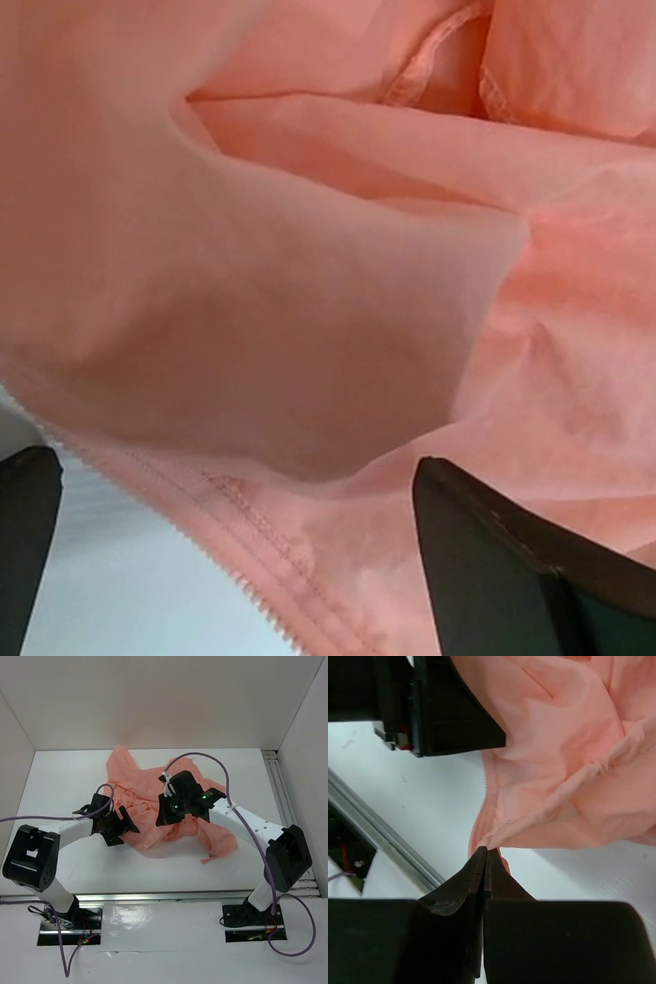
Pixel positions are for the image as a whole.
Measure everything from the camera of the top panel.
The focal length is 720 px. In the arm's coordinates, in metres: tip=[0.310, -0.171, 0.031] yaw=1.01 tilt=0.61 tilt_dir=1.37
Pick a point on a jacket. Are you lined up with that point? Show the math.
Jacket: pixel (407, 273)
Where the gripper would land, going straight down: (184, 412)
Gap right in the image: about 0.018 m
Gap up in the image: about 0.053 m
Image right, in the arm's axes = (cos(yaw), sin(yaw)) = (cos(1.01), sin(1.01)) = (0.532, 0.847)
Image up, in the arm's axes = (-sin(yaw), cos(yaw)) = (-0.847, 0.532)
Move = gap right * image right + gap up * image up = 0.018 * (0.532, 0.847) + 0.053 * (-0.847, 0.532) = (-0.035, 0.043) m
Target = tip + move = (0.310, -0.171) + (-0.035, 0.043) = (0.275, -0.128) m
Distance to move = sqrt((-0.035)^2 + 0.043^2) = 0.055 m
Lined up (within 0.02 m)? 0.055 >= 0.02, so no
